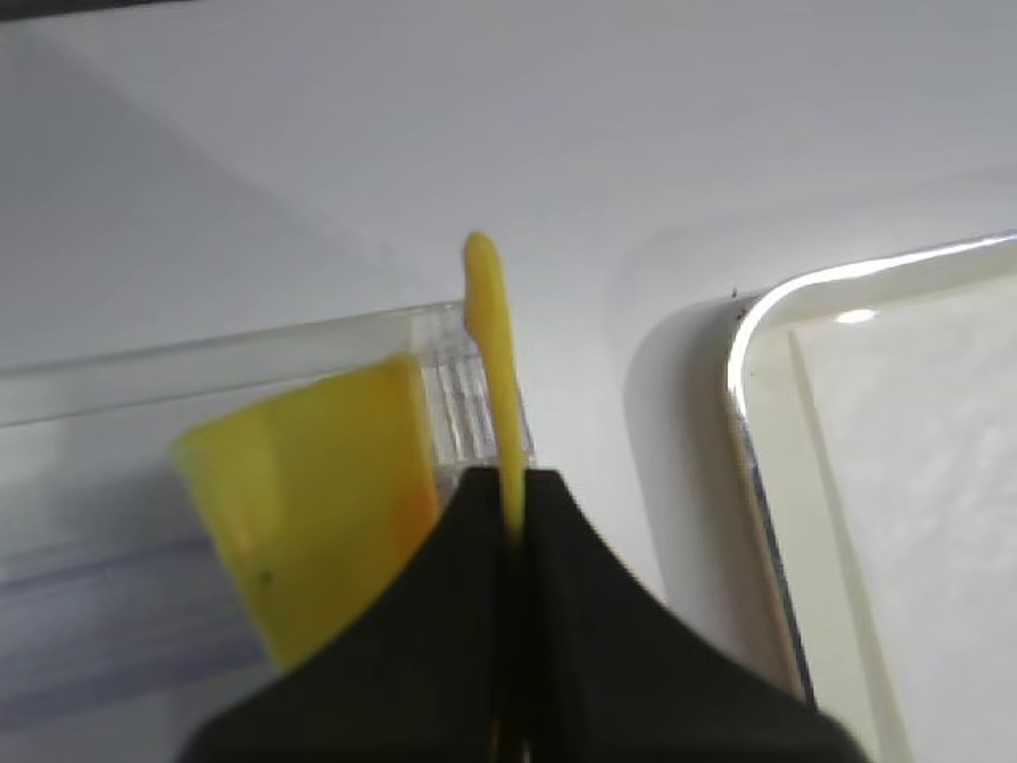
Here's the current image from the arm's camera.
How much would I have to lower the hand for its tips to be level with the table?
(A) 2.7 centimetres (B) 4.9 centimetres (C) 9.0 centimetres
C
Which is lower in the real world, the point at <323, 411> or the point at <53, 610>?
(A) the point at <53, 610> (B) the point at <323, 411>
A
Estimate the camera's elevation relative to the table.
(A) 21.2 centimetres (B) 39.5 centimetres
A
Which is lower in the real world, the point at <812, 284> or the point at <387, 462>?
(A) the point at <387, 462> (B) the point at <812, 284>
B
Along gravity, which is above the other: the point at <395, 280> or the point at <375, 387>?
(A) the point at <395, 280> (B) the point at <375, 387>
B
